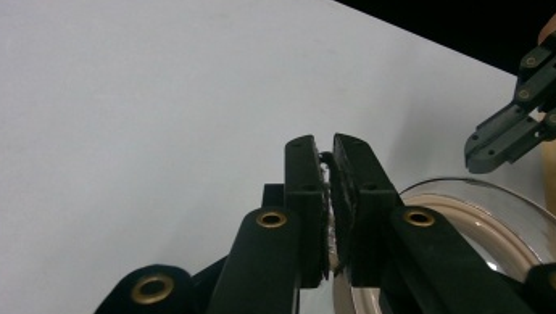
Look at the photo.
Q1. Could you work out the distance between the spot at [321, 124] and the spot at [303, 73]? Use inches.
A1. 2.6 in

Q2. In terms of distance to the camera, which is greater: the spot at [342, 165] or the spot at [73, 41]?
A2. the spot at [73, 41]

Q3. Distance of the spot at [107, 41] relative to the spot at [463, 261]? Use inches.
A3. 12.5 in

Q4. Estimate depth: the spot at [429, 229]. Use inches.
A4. 2.7 in

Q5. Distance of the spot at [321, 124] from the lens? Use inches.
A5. 11.3 in

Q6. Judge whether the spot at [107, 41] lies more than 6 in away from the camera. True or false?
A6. true

